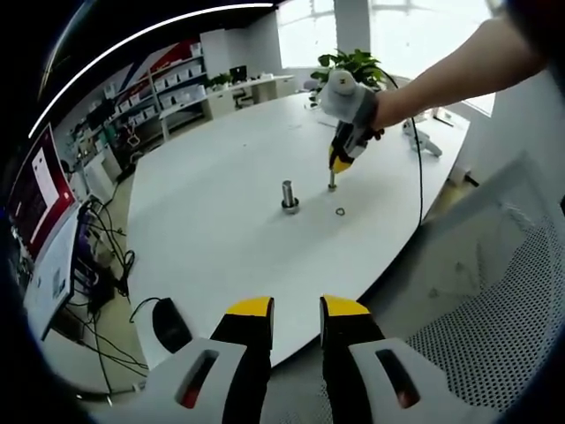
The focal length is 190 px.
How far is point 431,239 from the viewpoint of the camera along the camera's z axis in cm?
29.9

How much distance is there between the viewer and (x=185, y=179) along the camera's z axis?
52.8 centimetres

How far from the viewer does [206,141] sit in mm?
734

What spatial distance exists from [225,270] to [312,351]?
7.78 inches

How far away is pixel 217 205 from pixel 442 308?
0.51 m

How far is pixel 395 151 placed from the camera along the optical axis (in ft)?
1.74

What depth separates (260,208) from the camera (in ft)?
1.31

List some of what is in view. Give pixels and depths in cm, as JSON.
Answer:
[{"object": "desk", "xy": [221, 177], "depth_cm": 50.6}]

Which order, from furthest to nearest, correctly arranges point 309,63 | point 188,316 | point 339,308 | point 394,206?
point 309,63 > point 394,206 > point 188,316 > point 339,308

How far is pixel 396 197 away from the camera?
1.272ft

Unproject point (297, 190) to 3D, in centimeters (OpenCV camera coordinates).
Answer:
(0.7, -5.8, 43.0)

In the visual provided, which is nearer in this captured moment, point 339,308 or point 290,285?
point 339,308

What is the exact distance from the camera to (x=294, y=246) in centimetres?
32.9

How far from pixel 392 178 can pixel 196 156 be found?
0.68 meters

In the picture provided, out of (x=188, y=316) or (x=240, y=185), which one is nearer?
(x=188, y=316)

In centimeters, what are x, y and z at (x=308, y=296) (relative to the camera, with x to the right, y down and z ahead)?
(2.2, 12.3, 26.5)

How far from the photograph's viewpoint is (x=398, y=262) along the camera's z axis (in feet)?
0.93

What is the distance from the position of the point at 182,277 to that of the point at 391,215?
1.436 feet
